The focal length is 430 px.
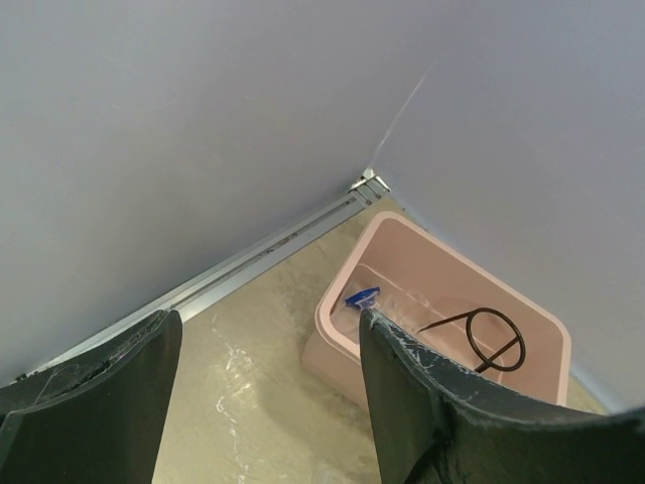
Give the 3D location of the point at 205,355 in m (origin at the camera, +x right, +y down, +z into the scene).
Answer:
(-0.146, 0.141, 0.526)

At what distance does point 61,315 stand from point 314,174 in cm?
39.5

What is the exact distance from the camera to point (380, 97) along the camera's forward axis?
627 millimetres

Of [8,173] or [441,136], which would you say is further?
[441,136]

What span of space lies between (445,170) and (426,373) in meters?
0.690

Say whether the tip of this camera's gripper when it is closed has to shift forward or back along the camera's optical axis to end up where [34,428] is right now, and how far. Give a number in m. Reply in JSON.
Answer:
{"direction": "back", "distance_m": 0.087}

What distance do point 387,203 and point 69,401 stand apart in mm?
774

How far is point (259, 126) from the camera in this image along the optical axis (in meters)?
0.458

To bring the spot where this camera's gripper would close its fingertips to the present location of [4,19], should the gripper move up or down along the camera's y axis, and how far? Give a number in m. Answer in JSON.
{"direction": "up", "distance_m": 0.138}

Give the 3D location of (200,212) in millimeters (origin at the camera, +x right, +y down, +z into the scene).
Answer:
(-145, -35, 502)

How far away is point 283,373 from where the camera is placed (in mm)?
549

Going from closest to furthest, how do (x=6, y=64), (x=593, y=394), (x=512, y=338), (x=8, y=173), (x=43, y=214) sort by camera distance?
(x=6, y=64)
(x=8, y=173)
(x=43, y=214)
(x=512, y=338)
(x=593, y=394)

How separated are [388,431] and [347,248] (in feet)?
1.970

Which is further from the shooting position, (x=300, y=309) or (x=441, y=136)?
(x=441, y=136)

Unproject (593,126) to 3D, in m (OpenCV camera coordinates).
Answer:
(0.340, -0.145, 0.568)

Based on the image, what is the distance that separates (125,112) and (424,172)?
0.559m

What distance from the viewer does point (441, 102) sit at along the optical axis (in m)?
0.689

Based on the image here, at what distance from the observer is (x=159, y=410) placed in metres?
0.120

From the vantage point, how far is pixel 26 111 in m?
0.252

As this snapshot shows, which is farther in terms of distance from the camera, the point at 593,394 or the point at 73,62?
the point at 593,394

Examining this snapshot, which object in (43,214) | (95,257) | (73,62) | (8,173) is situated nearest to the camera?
(73,62)

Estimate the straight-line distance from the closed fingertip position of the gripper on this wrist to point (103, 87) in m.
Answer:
0.227

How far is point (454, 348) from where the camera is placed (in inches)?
25.72

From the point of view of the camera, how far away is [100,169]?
1.104ft

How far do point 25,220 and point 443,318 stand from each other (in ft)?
1.743

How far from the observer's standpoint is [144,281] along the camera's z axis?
526mm

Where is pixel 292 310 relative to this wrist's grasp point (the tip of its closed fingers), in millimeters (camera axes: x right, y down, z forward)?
(-24, 69, 459)
